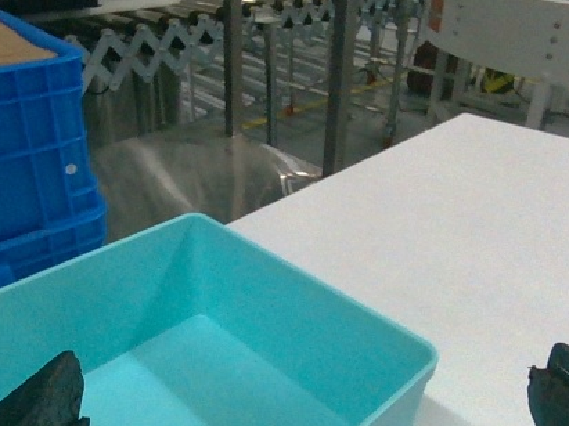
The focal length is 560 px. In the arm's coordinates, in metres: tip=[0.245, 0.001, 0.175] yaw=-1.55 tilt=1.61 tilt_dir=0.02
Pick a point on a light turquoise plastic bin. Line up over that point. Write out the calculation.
Light turquoise plastic bin: at (251, 399)
Spot straight below the gripper: below the image
Error right in the image ≈ -0.021 m
Error up in the image ≈ 0.233 m
Image right, in the arm's axes = (cos(yaw), sin(yaw)) = (cos(-1.55), sin(-1.55)) = (0.021, -1.000)
Image up, in the arm's axes = (-sin(yaw), cos(yaw)) = (1.000, 0.021)
Move = error right × image right + error up × image up = -0.021 × (0.021, -1.000) + 0.233 × (1.000, 0.021) = (0.233, 0.026) m
New position = tip + move = (0.245, 0.001) + (0.233, 0.026) = (0.478, 0.027) m
Length of the move = √(0.233² + 0.026²) = 0.234 m
Lined up to begin with (within 0.02 m)? 0.234 ≥ 0.02, so no
